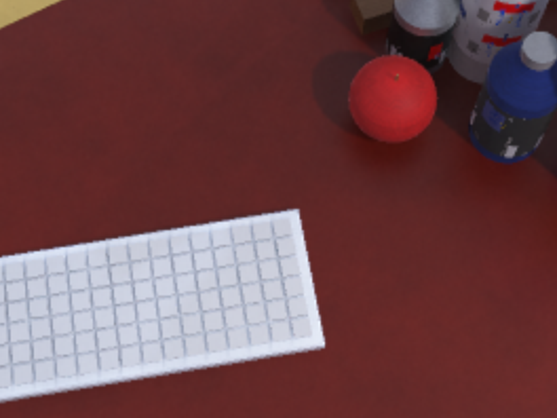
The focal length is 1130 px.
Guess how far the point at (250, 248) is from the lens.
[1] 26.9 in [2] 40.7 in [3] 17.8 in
[2] 40.7 in
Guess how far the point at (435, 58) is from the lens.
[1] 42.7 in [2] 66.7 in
[1] 42.7 in
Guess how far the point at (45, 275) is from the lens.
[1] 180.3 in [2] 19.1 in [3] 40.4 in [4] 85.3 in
[3] 40.4 in
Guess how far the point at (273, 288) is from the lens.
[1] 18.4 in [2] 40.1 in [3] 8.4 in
[2] 40.1 in
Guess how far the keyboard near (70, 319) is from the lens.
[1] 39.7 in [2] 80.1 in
[1] 39.7 in
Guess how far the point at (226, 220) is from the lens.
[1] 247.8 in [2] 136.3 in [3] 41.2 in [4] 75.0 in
[3] 41.2 in
